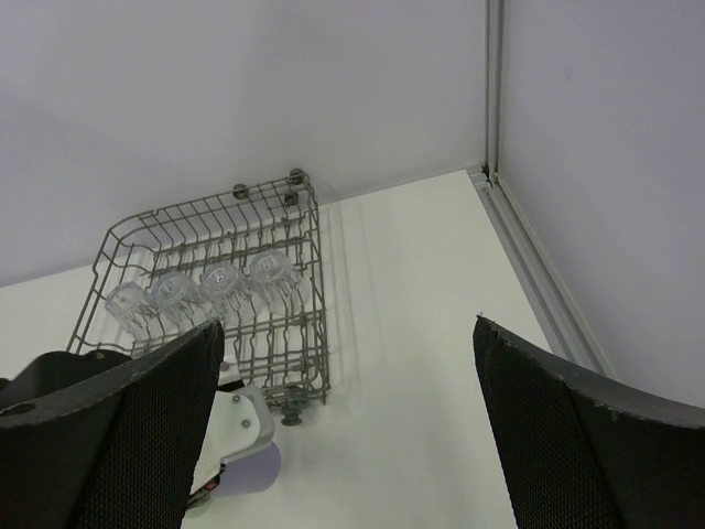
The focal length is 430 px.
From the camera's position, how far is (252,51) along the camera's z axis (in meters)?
0.68

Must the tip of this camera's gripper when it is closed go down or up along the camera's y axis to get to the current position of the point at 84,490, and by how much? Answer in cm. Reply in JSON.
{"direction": "down", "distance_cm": 1.8}

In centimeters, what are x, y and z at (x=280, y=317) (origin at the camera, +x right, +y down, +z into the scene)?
(-12.1, 9.0, 74.3)

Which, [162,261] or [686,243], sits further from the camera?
[162,261]

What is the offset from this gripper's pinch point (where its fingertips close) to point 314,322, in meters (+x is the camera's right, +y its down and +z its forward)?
(-0.054, 0.067, 0.522)

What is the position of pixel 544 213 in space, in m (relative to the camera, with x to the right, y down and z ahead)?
(0.323, -0.087, 0.713)

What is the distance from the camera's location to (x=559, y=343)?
0.61 m

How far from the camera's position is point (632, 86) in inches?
16.67

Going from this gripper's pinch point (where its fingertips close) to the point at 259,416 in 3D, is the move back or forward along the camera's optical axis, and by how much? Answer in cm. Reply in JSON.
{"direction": "forward", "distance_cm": 15.2}

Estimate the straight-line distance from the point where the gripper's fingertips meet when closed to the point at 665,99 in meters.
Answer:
0.41

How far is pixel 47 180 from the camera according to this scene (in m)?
0.81

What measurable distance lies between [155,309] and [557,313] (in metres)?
0.67

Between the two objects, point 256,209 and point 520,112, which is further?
point 256,209

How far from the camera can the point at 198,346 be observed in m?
0.12

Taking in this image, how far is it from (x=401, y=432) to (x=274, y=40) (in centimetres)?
61.7

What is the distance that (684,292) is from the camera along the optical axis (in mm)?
420

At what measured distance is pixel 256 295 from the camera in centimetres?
78.3

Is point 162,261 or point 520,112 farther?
point 162,261

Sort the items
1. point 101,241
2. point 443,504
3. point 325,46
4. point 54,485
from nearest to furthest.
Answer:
1. point 54,485
2. point 443,504
3. point 325,46
4. point 101,241

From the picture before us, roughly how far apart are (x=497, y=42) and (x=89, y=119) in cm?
69.9

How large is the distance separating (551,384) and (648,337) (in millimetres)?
517

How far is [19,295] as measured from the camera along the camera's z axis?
0.95 metres

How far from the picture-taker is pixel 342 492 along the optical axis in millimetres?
543

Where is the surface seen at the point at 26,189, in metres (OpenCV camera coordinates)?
(-0.618, -0.146, 0.814)

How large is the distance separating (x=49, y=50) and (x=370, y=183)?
58.0cm

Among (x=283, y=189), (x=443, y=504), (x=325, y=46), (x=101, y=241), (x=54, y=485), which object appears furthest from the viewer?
(x=101, y=241)

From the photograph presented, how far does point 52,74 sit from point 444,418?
2.584ft
